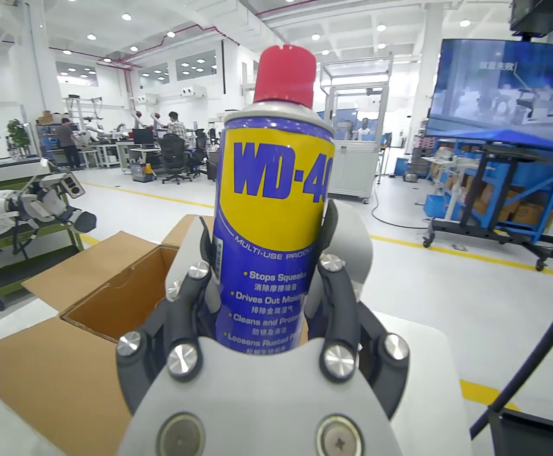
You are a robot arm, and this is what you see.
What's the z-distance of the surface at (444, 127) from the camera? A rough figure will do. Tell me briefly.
It's roughly 2.1 m from the lens.

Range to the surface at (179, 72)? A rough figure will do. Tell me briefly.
Around 6.2 m.

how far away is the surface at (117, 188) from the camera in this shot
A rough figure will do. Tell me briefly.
It's about 3.7 m away.

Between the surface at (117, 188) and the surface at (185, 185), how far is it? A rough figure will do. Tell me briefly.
Straight line: 1.2 m.

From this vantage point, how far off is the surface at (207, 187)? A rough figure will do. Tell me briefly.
About 3.9 m.

